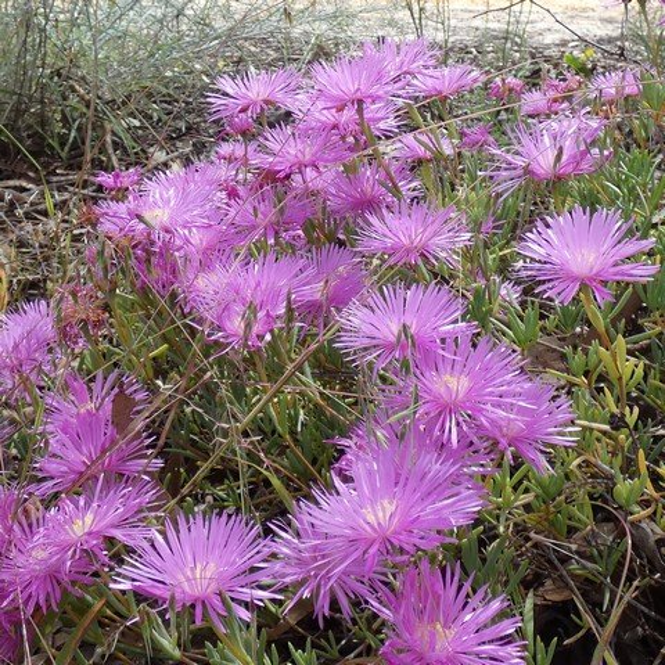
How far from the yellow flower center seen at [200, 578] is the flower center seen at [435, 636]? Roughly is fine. 69 mm
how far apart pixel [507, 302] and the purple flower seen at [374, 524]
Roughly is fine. 245 mm
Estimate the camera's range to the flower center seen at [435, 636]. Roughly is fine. 438 mm
